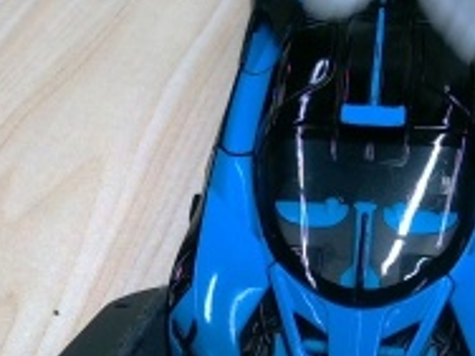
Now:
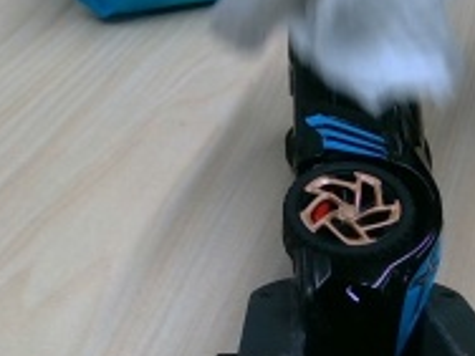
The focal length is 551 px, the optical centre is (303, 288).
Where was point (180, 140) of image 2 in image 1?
[177, 11]
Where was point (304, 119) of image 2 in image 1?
moved
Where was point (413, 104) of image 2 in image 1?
moved
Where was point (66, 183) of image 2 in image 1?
[46, 69]
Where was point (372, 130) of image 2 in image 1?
moved
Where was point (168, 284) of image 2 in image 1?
[170, 186]
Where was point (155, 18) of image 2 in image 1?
out of view
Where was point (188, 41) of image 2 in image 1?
out of view
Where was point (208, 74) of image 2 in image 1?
out of view
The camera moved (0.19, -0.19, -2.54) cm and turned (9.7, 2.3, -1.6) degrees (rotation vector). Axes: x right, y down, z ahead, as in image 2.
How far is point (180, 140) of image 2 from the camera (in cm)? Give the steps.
Same point in image 1: (177, 11)
Lens distortion: small
Corrected for the turn = (177, 11) rotated by (-9.7, -2.3, 1.6) degrees = (169, 114)
Parallax in y = 114 - 140 = -26 px
Pixels from centre = 114 - 288 = -174 px
Depth = (focal length · move down - pixels from centre · move ahead) / parallax = (551 · (-0.19) - (-174) · (-2.54)) / (-26) = (-104.69 - 441.96) / (-26) = -546.65 / (-26) = 21.0 cm
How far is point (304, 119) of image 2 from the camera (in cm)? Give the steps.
Same point in image 1: it moved, so can't triangulate
Depth by eye ≈ 9.0 cm
